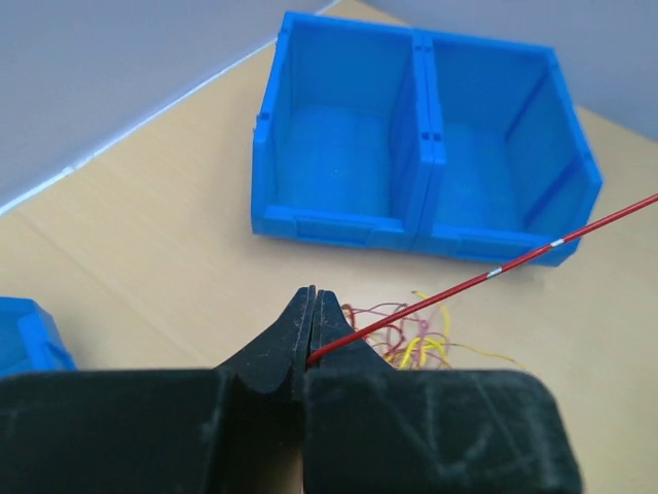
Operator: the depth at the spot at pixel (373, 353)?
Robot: 0.086 m.
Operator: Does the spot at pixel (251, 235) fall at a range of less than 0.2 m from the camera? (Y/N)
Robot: N.
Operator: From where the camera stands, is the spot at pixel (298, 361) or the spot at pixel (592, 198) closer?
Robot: The spot at pixel (298, 361).
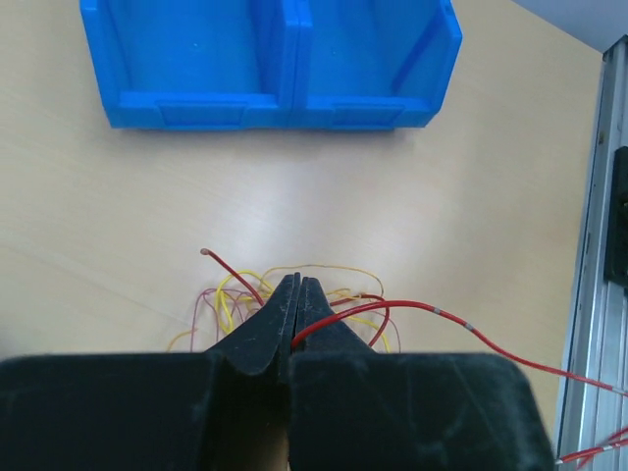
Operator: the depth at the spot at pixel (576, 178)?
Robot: 0.482 m.
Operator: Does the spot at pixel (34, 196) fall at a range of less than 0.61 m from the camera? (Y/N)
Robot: Y.
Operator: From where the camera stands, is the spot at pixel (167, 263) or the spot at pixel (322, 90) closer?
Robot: The spot at pixel (167, 263).
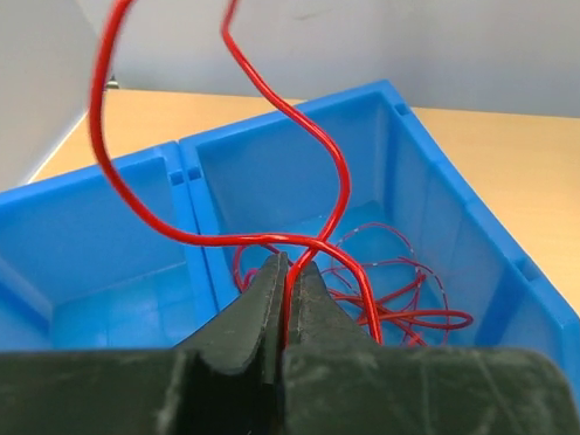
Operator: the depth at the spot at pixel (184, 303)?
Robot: 0.349 m.
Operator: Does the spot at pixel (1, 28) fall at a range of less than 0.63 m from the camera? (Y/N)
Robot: Y.
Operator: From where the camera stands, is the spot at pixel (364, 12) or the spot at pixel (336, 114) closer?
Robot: The spot at pixel (336, 114).
